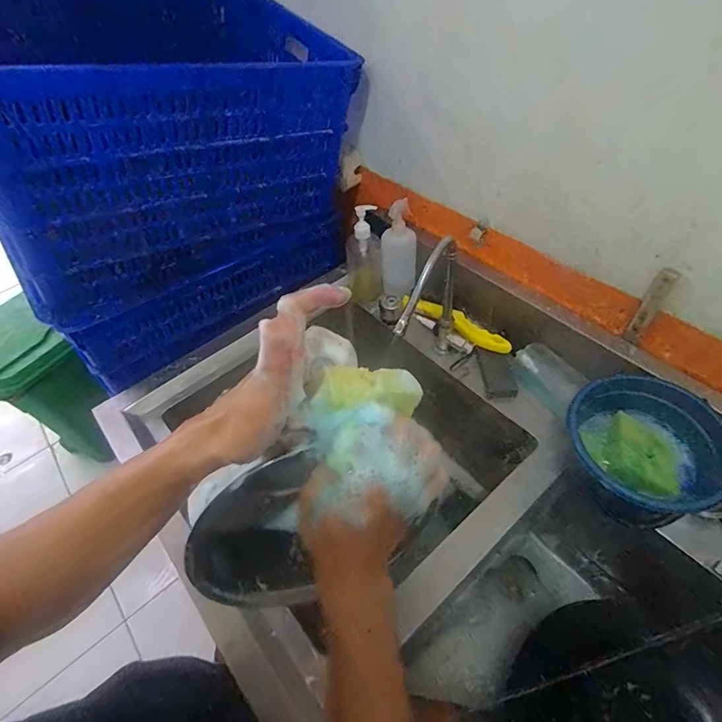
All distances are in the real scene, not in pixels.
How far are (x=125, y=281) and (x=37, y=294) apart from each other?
0.409 ft

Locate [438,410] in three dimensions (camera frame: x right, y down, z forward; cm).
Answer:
(15.6, 9.9, 86.9)

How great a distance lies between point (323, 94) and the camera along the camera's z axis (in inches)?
28.62

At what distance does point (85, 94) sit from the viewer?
0.527 metres

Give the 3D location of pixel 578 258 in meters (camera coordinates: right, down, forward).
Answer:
(0.331, -0.156, 0.657)

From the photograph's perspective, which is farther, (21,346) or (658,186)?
(21,346)

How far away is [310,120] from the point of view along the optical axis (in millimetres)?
755

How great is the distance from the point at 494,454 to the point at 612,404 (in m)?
0.240

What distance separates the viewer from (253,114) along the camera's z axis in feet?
2.258

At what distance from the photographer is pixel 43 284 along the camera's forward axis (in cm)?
67.3

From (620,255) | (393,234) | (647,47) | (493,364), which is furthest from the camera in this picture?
(393,234)

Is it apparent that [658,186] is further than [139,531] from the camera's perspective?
Yes

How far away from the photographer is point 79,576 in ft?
0.984

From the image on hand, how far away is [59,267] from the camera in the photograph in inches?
26.26

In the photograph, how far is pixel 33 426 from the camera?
6.478 feet

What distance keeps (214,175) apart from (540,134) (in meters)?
0.519

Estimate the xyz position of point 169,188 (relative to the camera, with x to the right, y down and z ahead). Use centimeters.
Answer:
(-30.7, -27.7, 69.3)

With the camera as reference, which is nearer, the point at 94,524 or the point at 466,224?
the point at 94,524

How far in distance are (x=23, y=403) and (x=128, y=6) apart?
3.759 ft

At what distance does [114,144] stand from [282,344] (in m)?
0.551

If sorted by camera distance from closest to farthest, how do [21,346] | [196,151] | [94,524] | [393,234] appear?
[94,524]
[196,151]
[393,234]
[21,346]

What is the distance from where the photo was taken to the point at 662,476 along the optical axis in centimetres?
56.1

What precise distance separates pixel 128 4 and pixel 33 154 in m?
0.443
